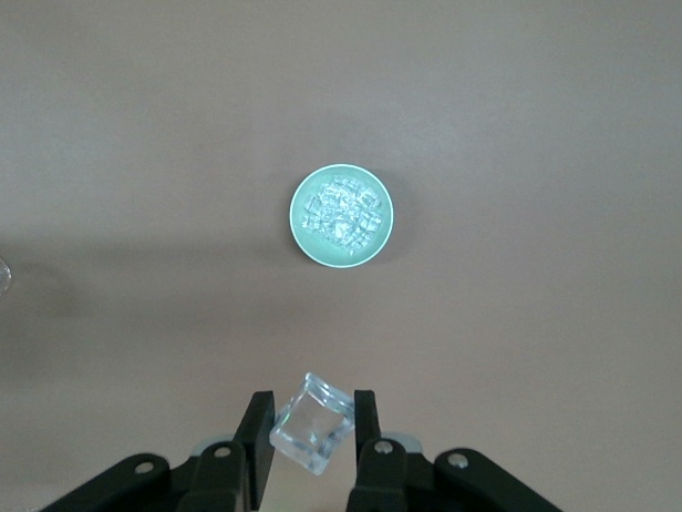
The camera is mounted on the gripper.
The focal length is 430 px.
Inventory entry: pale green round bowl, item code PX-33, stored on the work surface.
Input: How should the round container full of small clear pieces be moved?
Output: Keep it level to avoid spilling.
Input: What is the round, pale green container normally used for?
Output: It is normally used for holding food or small items.
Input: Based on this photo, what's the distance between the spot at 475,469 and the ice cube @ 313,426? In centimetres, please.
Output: 7.5
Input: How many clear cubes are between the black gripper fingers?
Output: There is one clear cube between the gripper fingers.
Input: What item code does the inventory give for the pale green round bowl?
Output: The bowl's item code is PX-33.
